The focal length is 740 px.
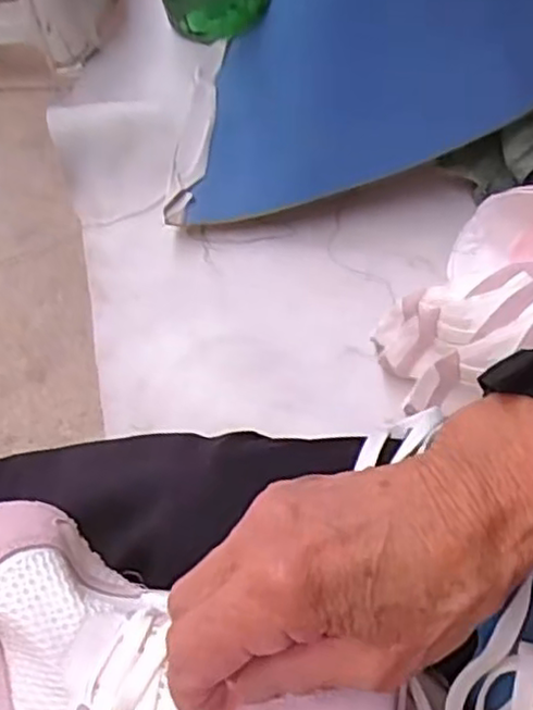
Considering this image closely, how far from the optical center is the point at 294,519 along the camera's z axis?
23.3 centimetres

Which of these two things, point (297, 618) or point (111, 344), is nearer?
point (297, 618)

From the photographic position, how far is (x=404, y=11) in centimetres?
102.2

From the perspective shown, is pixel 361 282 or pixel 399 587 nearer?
pixel 399 587

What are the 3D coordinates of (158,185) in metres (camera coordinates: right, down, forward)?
(-0.137, -0.215, 0.925)

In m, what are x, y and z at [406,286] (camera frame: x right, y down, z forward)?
(0.162, -0.080, 0.854)

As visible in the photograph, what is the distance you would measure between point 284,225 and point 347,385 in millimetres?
239

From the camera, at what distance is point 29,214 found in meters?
0.946

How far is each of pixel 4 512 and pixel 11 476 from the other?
0.253 meters

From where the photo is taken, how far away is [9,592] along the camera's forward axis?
0.955ft

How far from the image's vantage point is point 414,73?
3.665 feet

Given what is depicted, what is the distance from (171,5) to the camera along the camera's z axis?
43.83 inches

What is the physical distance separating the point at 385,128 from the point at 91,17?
48.8 centimetres

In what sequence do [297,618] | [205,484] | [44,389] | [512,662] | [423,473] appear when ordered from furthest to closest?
[44,389]
[205,484]
[512,662]
[423,473]
[297,618]

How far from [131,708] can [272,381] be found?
0.473 m

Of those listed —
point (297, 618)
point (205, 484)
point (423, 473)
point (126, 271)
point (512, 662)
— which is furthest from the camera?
point (126, 271)

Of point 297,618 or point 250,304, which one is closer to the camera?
point 297,618

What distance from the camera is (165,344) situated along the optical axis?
0.811 metres

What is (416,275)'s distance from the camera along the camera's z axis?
2.816ft

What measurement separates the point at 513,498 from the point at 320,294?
63.9cm

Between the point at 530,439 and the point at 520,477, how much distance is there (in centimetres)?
1.2

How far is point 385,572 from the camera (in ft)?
0.729

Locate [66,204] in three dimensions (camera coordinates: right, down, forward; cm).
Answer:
(-25.7, -19.4, 94.4)
